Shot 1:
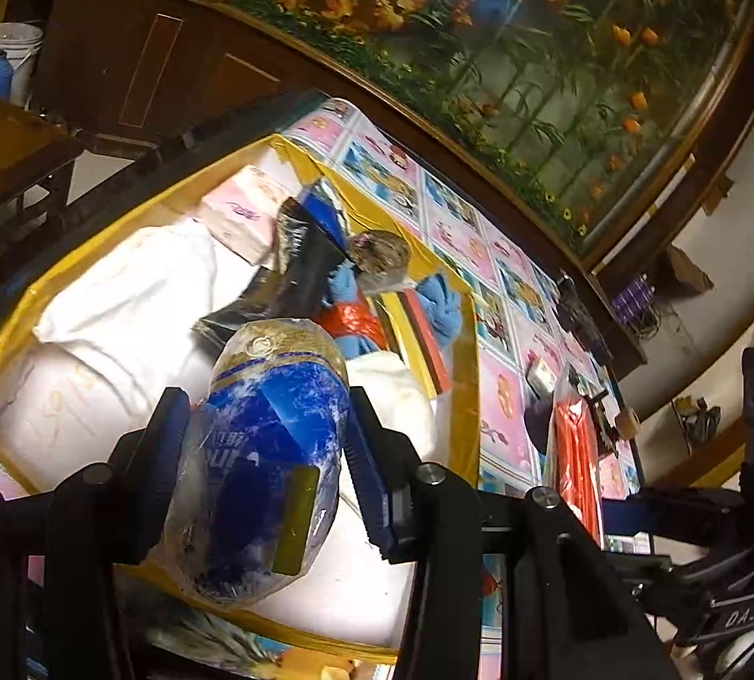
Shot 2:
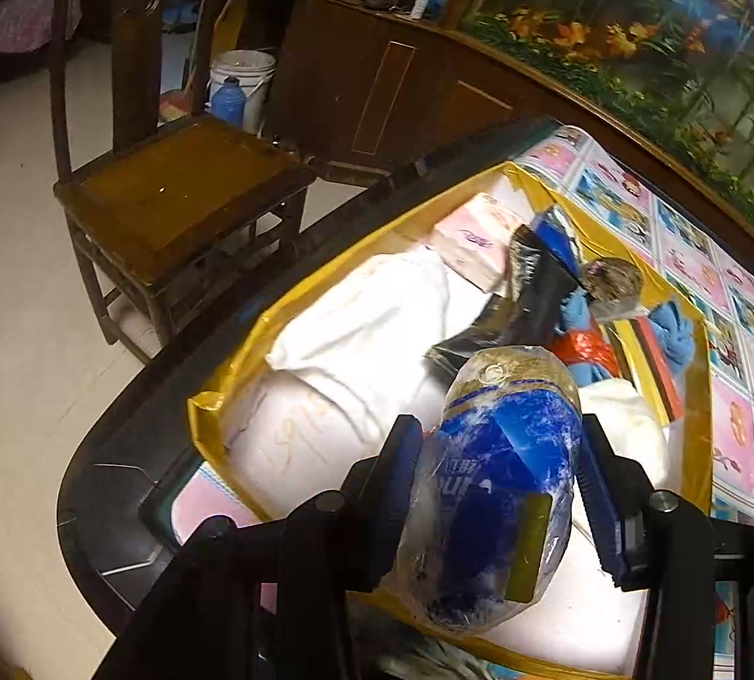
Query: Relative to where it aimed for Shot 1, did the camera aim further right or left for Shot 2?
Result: left
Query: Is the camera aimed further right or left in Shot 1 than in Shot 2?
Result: right
